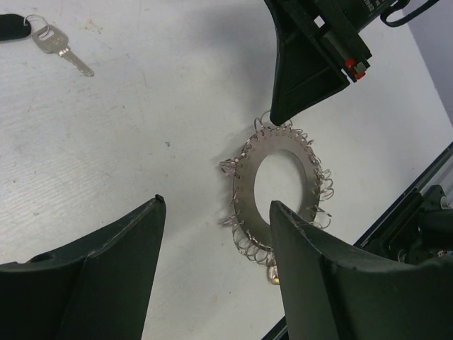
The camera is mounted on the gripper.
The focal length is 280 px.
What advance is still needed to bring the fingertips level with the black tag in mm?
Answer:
Approximately 148 mm
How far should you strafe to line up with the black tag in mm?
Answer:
Left: 169 mm
